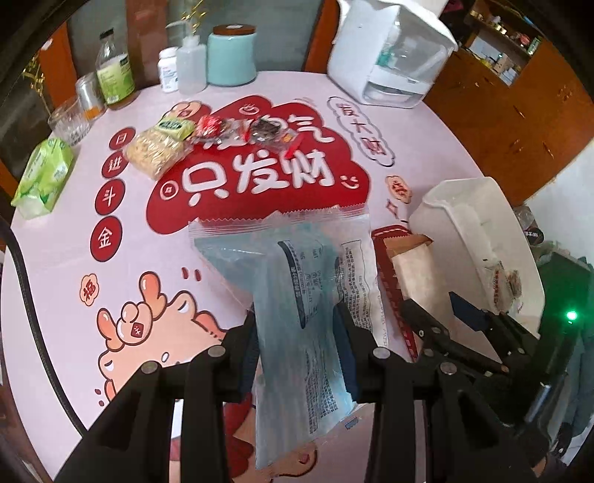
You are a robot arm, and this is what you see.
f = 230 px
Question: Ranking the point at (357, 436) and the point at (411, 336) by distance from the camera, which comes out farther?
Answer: The point at (411, 336).

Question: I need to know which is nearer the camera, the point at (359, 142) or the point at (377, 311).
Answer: The point at (377, 311).

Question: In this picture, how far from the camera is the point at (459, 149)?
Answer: 0.483 meters.

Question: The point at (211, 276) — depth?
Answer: 0.229 meters.

